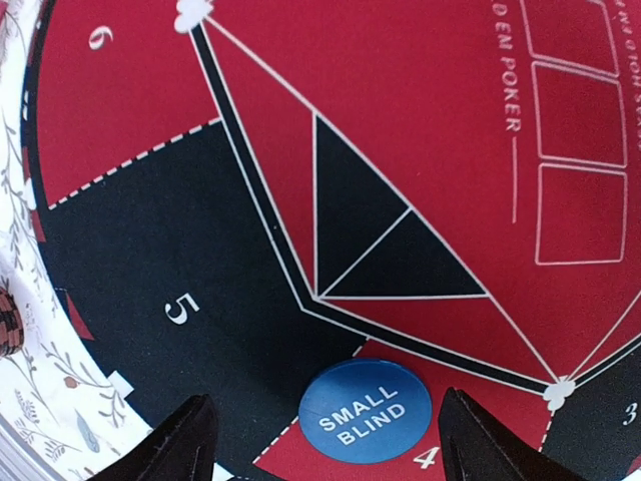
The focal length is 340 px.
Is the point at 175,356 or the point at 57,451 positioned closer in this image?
the point at 175,356

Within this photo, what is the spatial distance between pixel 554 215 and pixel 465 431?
0.08 meters

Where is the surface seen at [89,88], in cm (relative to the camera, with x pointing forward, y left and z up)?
(10.6, 9.4, 6.0)

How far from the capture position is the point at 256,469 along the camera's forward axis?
12.3 cm

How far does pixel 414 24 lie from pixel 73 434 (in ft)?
0.82

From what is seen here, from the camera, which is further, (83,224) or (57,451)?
(57,451)

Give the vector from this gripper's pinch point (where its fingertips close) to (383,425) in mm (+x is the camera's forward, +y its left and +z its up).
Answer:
(19, -21, -17)

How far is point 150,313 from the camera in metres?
0.12

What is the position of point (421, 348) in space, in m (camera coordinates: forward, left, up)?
(0.110, -0.034, -0.038)

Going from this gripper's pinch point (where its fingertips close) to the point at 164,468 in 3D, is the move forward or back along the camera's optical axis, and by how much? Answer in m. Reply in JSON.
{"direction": "back", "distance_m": 0.033}

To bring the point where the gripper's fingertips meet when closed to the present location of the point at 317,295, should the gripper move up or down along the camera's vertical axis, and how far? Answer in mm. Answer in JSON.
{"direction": "up", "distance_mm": 34}

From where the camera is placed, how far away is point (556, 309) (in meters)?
0.10

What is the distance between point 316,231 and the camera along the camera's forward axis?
10.7 cm

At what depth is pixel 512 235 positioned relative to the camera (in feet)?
0.34

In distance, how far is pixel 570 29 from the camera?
0.296 ft

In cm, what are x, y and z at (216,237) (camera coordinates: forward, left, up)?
(11.0, 3.5, 0.0)

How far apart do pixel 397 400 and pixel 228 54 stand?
13.3cm

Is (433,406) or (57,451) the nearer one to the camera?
(433,406)

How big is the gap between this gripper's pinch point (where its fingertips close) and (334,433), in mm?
29

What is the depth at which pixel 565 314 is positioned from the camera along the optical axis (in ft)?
0.34

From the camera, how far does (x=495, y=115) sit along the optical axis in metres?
0.10

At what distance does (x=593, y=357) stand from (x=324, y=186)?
131 millimetres

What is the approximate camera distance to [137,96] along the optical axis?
10.5 centimetres

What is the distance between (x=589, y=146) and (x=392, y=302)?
94 mm

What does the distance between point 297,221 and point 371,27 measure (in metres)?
0.07
